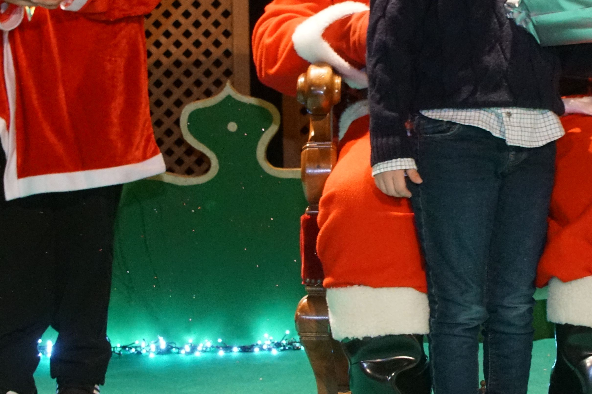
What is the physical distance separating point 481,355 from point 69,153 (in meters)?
1.48

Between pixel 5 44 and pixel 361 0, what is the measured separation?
843 mm

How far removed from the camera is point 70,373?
3.24 meters

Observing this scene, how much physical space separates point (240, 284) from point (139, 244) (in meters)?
0.34

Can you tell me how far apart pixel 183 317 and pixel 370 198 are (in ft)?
6.20

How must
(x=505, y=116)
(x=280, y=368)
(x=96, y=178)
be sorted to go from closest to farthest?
1. (x=505, y=116)
2. (x=96, y=178)
3. (x=280, y=368)

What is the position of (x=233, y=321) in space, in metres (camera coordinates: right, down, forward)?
(-0.20, 0.40, 4.17)

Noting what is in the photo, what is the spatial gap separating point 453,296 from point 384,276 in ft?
0.44

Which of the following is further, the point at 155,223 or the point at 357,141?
the point at 155,223

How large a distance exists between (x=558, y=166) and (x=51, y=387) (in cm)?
182

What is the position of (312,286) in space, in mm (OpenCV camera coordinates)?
(34, 177, 2574)

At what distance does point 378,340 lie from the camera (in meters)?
2.40

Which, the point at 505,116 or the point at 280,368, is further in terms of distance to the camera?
the point at 280,368

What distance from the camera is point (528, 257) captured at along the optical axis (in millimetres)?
2358

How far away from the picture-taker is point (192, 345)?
4.16m

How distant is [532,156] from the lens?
92.6 inches

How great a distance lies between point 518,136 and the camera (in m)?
2.32

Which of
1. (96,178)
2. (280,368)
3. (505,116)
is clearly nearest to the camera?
(505,116)

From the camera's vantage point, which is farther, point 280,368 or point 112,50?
point 280,368

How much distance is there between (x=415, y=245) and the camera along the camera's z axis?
238cm

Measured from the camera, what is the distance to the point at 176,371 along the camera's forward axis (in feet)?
12.6

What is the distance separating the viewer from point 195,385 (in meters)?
3.61

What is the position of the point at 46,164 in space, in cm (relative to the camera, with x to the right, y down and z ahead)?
(-58, -8, 310)
